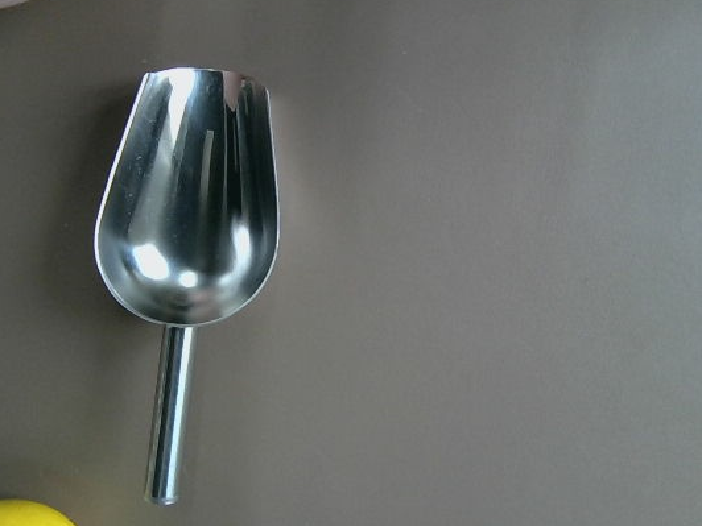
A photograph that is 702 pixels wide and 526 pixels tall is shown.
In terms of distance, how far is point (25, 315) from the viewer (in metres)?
0.36

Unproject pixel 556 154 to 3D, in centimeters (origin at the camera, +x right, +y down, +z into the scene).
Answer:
(12.1, -6.4, 36.5)

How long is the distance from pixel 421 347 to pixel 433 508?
0.10 metres

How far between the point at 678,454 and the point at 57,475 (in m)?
0.39

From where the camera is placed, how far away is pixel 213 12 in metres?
0.35

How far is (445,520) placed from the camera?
1.251 feet

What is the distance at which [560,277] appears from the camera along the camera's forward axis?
371mm

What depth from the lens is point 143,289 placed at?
0.33 m

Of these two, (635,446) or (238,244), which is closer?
(238,244)

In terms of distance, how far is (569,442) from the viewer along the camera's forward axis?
0.38 m

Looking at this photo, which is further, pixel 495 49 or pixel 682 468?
pixel 682 468

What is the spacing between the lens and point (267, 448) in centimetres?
37.5

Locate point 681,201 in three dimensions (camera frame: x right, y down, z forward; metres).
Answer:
(0.197, -0.037, 0.368)

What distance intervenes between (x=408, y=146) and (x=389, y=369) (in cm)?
13.5

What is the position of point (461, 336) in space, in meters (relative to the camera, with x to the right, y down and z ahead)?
(0.067, 0.045, 0.372)

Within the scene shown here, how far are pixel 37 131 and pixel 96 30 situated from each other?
2.69 inches

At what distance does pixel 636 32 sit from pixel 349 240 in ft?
0.68

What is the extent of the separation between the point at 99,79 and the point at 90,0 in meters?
0.04

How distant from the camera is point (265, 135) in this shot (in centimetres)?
33.4

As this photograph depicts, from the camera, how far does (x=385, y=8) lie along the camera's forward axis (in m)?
0.36
